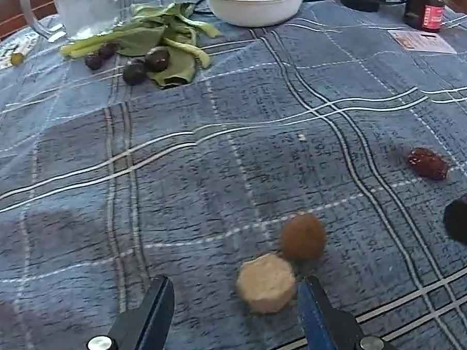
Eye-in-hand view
Find which of the pale cut fruit chunk at pixel x=266, y=284 and the dark jar at pixel x=424, y=6 lies farther from the camera. Answer in a sentence.
My answer is the dark jar.

What distance separates the white bowl at pixel x=254, y=0 from the camera? Tell me briefly.
Depth: 28.5 cm.

What's the grasp width for the brown round fruit at pixel x=304, y=236? Tell me briefly.
About 2.4 cm.

the depth at the cloth at pixel x=377, y=118? Tell me briefly.
22.1 cm, roughly.

Which one is closer to the lens, the brown round fruit at pixel x=304, y=236 or the card at pixel x=419, y=40, in this image? Tell me briefly.
the brown round fruit

